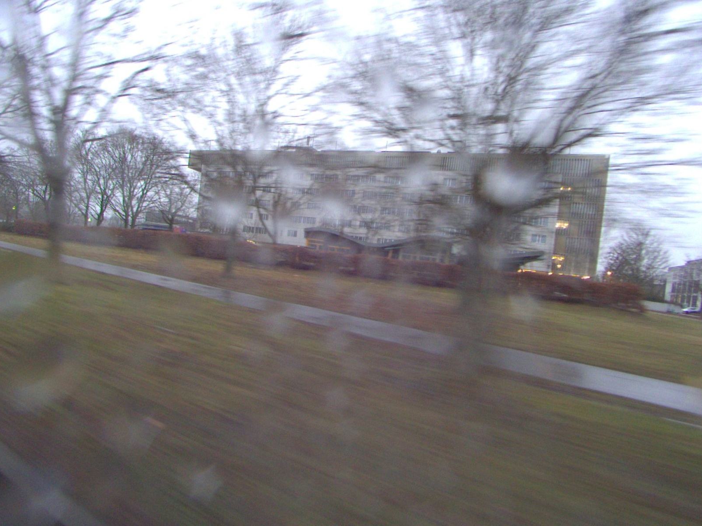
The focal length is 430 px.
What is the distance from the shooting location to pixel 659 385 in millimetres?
7063

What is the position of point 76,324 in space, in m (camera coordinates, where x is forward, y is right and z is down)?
(6.18, -4.01, 0.86)

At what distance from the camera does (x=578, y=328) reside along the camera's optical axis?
663 inches

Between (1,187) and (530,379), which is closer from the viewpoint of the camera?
(530,379)

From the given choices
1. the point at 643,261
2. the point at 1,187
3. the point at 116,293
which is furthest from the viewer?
the point at 643,261

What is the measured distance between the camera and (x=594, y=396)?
5.87 metres

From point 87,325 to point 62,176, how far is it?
5877mm

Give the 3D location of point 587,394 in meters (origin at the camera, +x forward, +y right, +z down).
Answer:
(5.98, 3.23, 1.74)

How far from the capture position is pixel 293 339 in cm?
722

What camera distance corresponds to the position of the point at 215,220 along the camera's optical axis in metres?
46.3

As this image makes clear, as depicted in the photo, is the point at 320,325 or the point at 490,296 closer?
the point at 490,296

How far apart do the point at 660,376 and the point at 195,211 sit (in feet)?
73.1

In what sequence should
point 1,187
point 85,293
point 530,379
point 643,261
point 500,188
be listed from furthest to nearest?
point 643,261 > point 1,187 > point 85,293 > point 530,379 > point 500,188

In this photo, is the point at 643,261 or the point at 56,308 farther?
the point at 643,261

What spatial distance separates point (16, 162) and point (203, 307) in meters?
12.8

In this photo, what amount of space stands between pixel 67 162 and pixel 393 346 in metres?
9.05

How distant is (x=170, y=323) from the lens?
700cm

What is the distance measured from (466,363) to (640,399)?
2.66 meters

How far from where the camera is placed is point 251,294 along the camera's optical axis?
1445cm

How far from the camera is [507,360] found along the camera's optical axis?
25.1 feet

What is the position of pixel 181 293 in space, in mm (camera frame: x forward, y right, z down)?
(12127, -4822, 833)

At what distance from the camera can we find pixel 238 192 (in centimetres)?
2117

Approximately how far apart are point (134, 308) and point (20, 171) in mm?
15361
